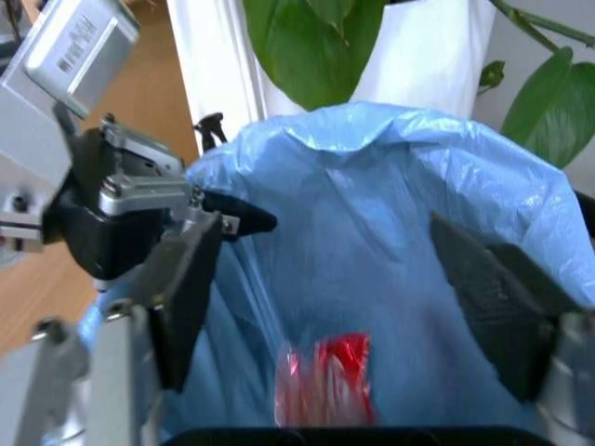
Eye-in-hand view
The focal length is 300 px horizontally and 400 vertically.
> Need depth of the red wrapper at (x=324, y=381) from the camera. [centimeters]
Approximately 27.2 cm.
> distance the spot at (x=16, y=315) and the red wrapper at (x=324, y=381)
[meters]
Approximately 0.812 m.
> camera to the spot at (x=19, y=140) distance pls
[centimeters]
Approximately 11.4 cm.
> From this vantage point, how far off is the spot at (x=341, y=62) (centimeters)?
Approximately 25.5 cm.
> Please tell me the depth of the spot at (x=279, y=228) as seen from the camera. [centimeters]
Approximately 22.5 cm.
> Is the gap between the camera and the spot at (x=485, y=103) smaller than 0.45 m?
No.
